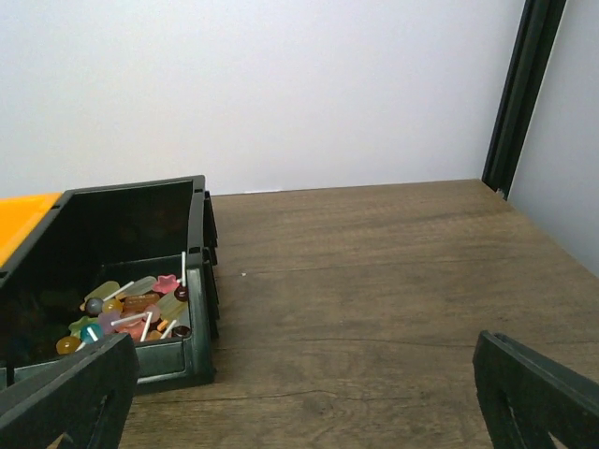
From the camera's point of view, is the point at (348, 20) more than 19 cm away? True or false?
true
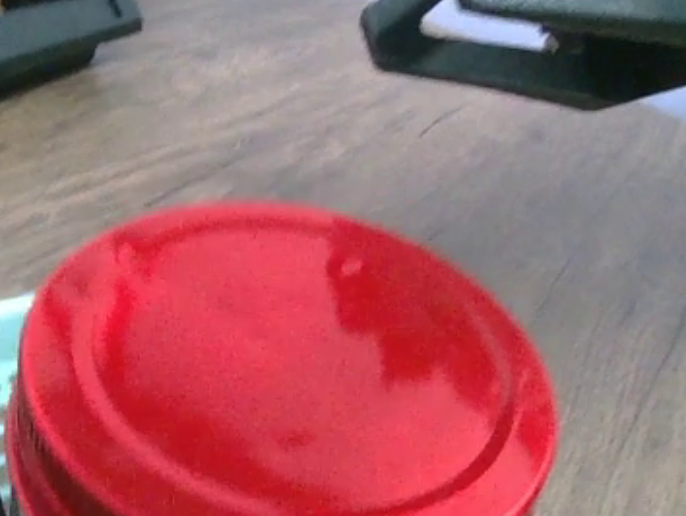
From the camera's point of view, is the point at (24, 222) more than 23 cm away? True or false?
true
